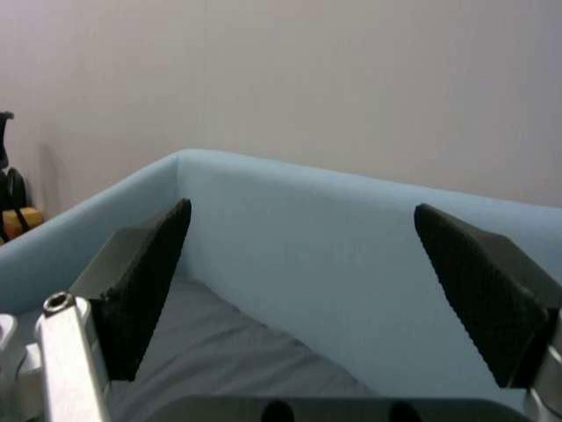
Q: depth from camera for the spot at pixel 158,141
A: around 1.36 m
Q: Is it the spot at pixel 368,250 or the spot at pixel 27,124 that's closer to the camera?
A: the spot at pixel 368,250
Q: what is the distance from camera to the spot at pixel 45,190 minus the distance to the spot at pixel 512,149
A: around 1.78 m
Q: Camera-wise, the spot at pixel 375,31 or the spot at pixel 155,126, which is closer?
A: the spot at pixel 375,31
